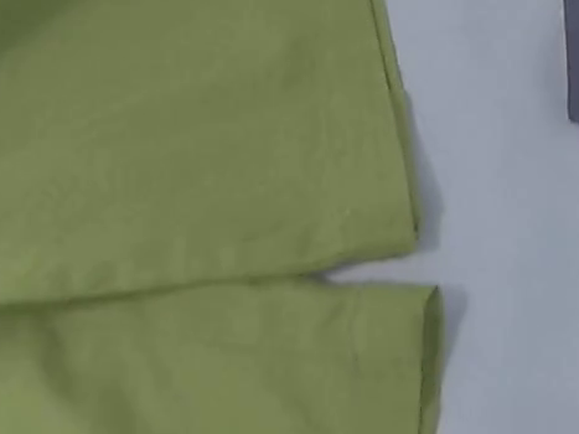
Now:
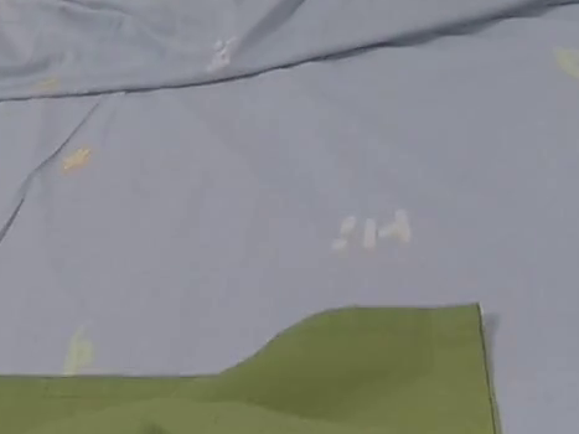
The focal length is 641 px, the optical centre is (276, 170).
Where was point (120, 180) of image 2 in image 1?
out of view
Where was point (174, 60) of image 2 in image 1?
out of view
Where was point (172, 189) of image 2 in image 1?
out of view
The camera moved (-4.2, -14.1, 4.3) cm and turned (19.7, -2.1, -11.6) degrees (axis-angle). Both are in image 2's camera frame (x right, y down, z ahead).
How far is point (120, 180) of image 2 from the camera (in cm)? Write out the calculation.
Same point in image 1: out of view, so can't triangulate
Estimated depth ≈ 52.6 cm
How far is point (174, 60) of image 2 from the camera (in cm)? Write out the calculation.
Same point in image 1: out of view, so can't triangulate
Estimated depth ≈ 64.4 cm
